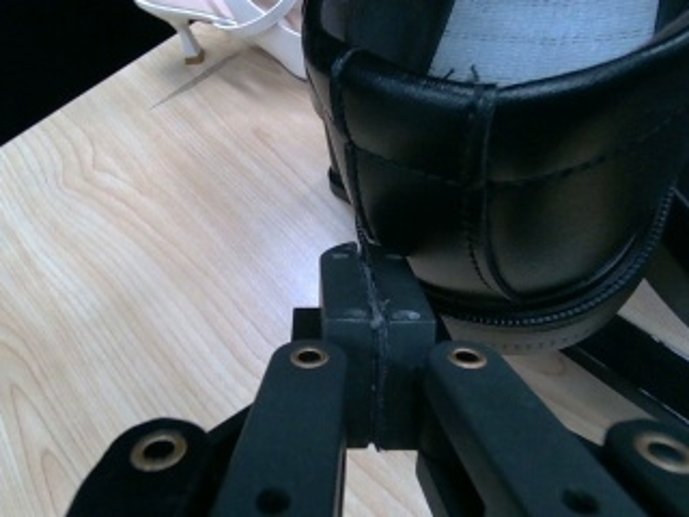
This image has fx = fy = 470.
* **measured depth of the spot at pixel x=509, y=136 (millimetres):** 71
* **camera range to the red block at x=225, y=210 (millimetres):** not in the image
